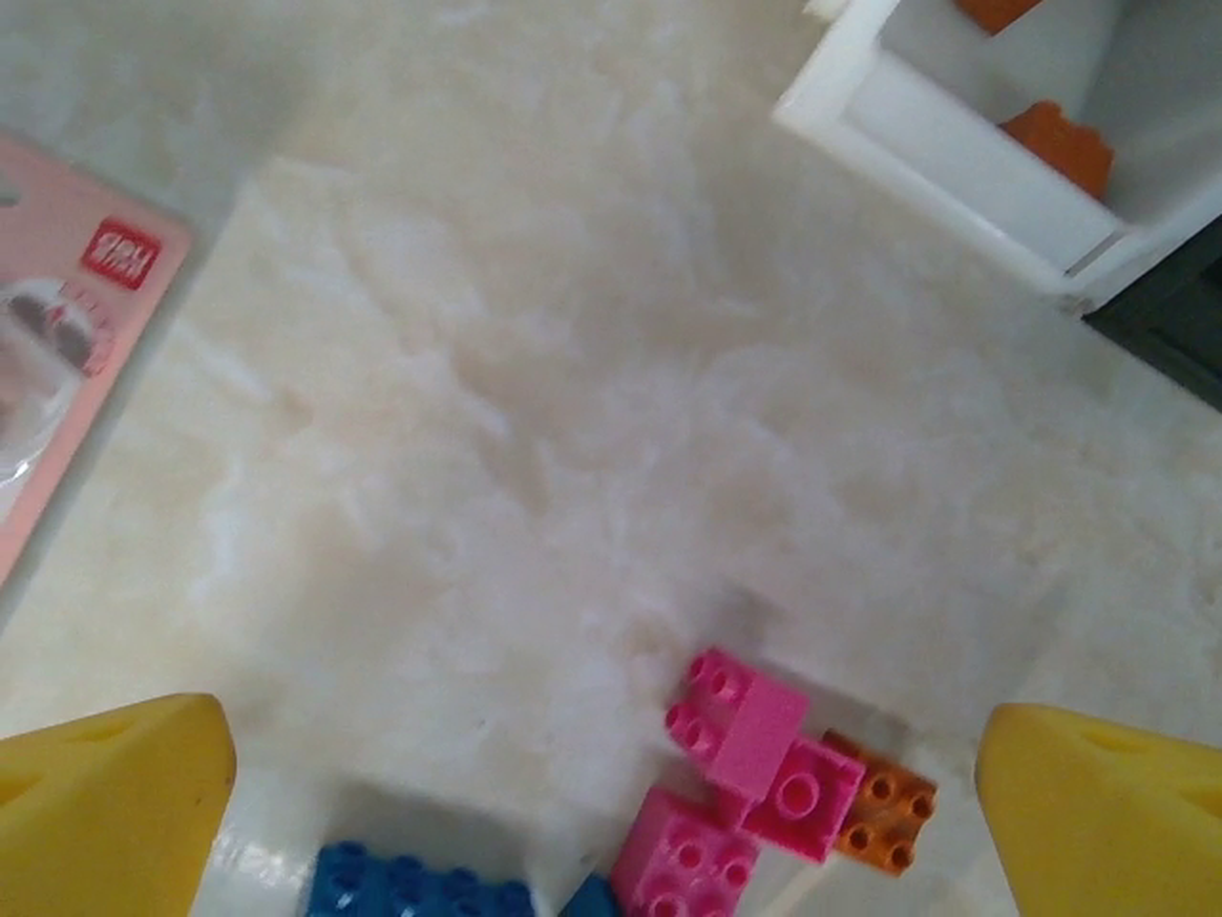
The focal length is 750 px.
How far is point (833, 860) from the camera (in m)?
0.247
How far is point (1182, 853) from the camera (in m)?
0.063
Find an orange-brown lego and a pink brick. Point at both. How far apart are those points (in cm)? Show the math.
Orange-brown lego: at (892, 807), depth ~ 22.9 cm
Pink brick: at (736, 721), depth ~ 20.3 cm
Difference across the image ~ 6.4 cm
Depth difference = 22.9 - 20.3 = 2.6 cm
Straight-line distance = sqrt(difference across the image**2 + depth difference**2) = sqrt(6.4**2 + 2.6**2) = 6.9 cm
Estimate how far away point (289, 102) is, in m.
0.204
